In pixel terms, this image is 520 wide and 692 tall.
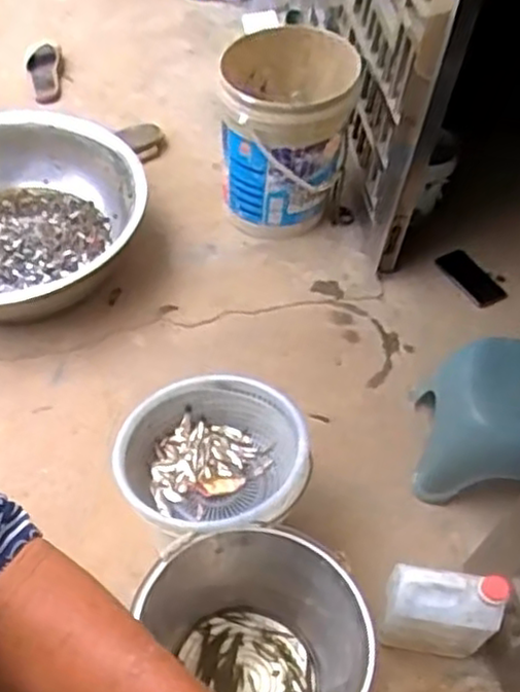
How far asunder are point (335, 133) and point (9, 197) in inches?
30.87

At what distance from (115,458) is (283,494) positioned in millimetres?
280

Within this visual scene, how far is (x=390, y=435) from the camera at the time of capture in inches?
57.31

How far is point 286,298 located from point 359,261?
197 mm

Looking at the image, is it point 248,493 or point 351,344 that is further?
point 351,344

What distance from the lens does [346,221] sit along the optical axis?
1.864 metres

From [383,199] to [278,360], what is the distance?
43.2 cm

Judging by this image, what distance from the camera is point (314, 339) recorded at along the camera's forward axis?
162.2cm

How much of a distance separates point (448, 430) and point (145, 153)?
1.030 m

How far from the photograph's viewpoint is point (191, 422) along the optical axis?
1.220 metres

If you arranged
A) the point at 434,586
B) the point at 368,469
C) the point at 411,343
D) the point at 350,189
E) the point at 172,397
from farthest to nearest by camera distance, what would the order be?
the point at 350,189 > the point at 411,343 > the point at 368,469 > the point at 172,397 > the point at 434,586

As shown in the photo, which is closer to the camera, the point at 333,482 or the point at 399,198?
the point at 333,482

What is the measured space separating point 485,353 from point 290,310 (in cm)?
47.0

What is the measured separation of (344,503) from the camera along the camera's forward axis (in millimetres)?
1400

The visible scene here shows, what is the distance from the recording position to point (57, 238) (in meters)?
1.702

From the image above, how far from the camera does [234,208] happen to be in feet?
5.796

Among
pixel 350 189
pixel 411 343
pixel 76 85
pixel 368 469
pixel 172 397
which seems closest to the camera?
pixel 172 397

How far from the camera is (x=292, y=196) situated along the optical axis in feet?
5.523

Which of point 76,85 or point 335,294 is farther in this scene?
point 76,85

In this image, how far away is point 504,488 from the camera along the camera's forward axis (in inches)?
50.20

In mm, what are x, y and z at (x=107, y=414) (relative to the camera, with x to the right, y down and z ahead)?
(-316, 144, 1429)

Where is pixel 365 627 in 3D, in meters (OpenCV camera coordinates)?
(0.146, 0.393, 0.956)

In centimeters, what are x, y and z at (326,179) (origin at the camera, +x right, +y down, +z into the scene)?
(13.5, -35.3, 170.4)
